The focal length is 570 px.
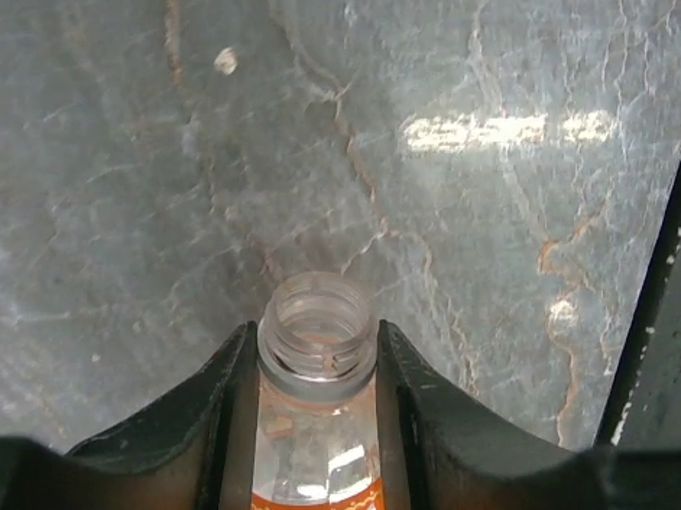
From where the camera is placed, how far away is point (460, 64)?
176mm

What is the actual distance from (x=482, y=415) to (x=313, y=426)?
0.260 ft

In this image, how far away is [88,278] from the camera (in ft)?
0.70

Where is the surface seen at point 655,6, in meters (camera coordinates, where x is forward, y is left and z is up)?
(0.168, -0.093, 0.073)

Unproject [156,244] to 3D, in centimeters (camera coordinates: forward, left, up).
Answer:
(20.7, 6.8, 0.4)

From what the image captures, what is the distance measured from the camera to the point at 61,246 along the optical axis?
207 millimetres

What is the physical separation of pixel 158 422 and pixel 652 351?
217 millimetres

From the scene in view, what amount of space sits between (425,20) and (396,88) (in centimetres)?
2.2

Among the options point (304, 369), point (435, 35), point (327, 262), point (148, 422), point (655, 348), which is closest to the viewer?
point (148, 422)

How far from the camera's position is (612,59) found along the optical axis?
17.6 cm

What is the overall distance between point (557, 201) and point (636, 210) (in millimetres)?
29

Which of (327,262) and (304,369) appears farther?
(327,262)

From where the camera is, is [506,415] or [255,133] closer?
[255,133]

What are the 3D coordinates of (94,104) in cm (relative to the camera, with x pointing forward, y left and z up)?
(18.1, 8.0, 4.9)

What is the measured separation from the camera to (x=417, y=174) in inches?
7.64

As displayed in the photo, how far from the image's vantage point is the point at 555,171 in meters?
0.19

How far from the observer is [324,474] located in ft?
0.51

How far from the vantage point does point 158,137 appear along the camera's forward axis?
18.7 cm

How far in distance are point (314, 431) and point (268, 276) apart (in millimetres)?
74

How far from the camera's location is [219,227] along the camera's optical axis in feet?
0.67

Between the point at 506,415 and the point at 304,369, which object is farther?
the point at 506,415

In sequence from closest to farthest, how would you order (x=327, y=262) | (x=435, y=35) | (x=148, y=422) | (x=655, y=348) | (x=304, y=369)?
(x=148, y=422)
(x=304, y=369)
(x=435, y=35)
(x=327, y=262)
(x=655, y=348)

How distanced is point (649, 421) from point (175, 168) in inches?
8.96
